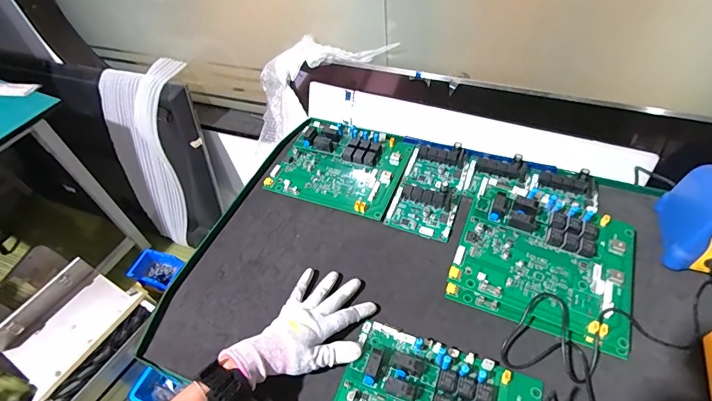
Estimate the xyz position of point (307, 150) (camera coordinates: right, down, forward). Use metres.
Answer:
(-0.083, -0.086, 0.664)

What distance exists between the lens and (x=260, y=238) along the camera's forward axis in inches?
22.15

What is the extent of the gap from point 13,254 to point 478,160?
2.190 m

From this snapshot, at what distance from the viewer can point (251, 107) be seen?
1.506 metres

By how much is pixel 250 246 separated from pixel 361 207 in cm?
17.1

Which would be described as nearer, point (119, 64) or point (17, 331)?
point (17, 331)

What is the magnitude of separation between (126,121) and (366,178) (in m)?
1.069

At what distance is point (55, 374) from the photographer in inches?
37.57

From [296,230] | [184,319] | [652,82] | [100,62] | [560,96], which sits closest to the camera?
[184,319]

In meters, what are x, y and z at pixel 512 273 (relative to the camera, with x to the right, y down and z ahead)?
(0.190, 0.089, 0.467)

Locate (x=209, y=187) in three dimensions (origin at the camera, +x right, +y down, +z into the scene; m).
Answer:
(-0.555, -0.049, 1.465)

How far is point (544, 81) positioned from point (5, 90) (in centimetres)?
162.2

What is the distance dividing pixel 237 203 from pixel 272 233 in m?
0.088

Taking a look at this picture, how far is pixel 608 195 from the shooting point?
0.564 meters

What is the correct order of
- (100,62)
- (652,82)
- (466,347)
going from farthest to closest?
(100,62), (652,82), (466,347)

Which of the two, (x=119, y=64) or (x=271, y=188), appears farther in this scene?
(x=119, y=64)

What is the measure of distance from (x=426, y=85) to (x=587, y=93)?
0.427m

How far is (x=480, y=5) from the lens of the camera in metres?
0.927

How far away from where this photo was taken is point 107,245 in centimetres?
187.2

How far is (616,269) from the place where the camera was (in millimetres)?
465

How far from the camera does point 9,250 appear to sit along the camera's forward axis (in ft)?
5.985

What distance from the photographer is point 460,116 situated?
94.4 centimetres
